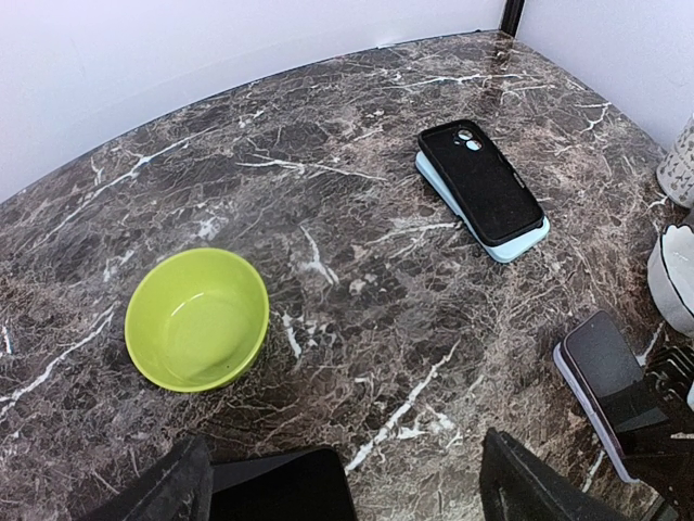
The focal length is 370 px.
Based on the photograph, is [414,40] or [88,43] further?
[414,40]

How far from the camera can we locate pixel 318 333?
0.978 feet

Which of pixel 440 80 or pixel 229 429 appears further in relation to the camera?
pixel 440 80

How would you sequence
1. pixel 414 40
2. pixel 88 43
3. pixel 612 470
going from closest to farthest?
pixel 612 470 → pixel 88 43 → pixel 414 40

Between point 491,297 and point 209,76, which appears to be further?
point 209,76

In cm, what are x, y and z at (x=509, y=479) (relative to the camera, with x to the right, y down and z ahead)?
(4.1, 5.2, 7.2)

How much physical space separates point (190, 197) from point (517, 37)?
816mm

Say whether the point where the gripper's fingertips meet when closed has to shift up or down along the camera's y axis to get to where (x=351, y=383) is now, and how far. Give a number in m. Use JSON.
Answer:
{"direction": "down", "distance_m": 0.039}

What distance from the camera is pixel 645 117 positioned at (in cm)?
51.3

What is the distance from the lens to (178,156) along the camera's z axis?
0.418 meters

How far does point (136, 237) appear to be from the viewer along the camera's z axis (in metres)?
0.353

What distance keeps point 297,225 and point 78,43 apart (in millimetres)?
385

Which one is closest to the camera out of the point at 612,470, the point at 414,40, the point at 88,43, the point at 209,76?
the point at 612,470

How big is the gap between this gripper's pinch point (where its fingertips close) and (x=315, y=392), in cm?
18.6

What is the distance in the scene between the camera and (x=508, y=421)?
9.99 inches

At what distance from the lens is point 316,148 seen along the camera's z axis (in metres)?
0.419

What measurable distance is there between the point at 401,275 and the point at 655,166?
0.486m

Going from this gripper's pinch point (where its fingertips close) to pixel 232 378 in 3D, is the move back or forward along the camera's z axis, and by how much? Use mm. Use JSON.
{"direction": "forward", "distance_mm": 138}

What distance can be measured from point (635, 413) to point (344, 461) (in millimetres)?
250

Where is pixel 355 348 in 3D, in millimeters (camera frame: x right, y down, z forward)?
(14, 69, 291)

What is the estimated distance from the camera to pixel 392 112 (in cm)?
45.9

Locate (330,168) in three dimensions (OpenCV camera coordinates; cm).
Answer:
(-0.9, -10.2, 39.9)

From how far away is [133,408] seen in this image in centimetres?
25.9

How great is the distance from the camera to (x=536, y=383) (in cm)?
26.9

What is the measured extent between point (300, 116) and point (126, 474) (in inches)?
17.20

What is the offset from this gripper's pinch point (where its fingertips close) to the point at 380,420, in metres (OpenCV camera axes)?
(0.029, 0.064, 0.167)

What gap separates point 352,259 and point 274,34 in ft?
1.283
